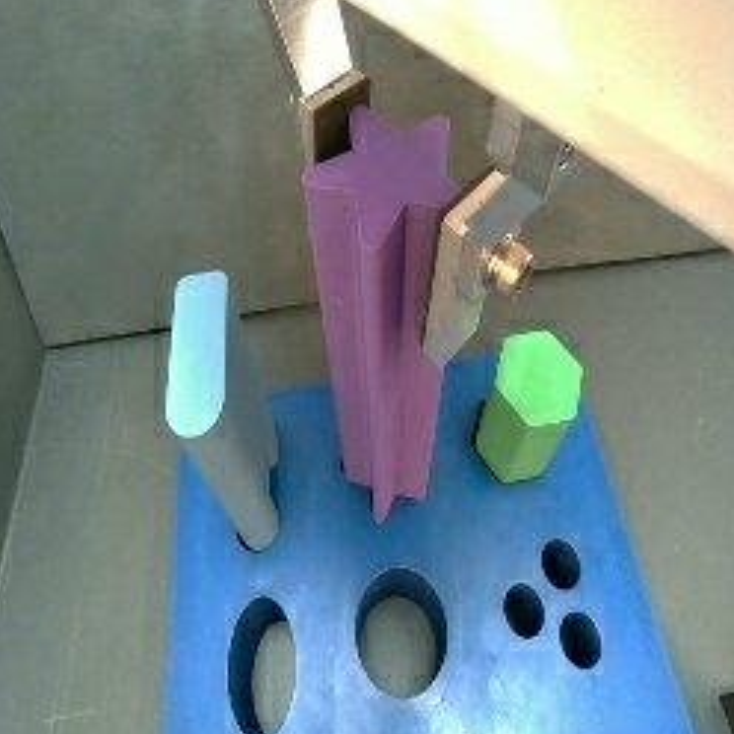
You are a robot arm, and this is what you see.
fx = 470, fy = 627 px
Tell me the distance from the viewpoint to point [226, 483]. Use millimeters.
181

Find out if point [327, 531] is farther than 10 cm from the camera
Yep.

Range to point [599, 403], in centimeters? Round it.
32

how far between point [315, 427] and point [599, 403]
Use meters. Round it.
0.20

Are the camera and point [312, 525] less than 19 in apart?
Yep.

